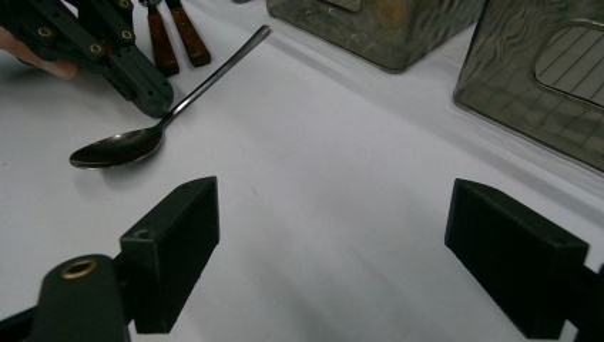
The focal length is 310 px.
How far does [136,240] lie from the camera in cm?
6.1

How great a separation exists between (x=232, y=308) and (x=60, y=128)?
0.179 m

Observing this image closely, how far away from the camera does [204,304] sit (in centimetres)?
12.7

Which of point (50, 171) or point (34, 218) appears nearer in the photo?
point (34, 218)

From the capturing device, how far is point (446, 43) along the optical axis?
23.3 cm

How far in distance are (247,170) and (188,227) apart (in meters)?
0.098

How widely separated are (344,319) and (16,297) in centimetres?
13.9

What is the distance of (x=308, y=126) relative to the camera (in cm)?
18.9

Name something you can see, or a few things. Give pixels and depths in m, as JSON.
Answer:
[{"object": "spoon", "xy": [117, 150], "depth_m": 0.172}, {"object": "bins", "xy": [542, 70], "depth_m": 0.145}]

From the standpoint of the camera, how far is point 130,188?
0.169m

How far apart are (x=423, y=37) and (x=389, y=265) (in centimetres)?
15.6

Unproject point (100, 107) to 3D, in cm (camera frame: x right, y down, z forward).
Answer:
(-14.2, -4.5, 21.8)

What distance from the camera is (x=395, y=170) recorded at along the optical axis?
6.39 inches

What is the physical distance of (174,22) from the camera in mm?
278

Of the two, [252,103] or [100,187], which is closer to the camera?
[100,187]

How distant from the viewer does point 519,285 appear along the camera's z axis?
6.9 centimetres

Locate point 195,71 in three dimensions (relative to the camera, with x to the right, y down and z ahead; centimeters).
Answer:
(-8.1, -7.6, 23.6)

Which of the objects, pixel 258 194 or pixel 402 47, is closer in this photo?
pixel 258 194
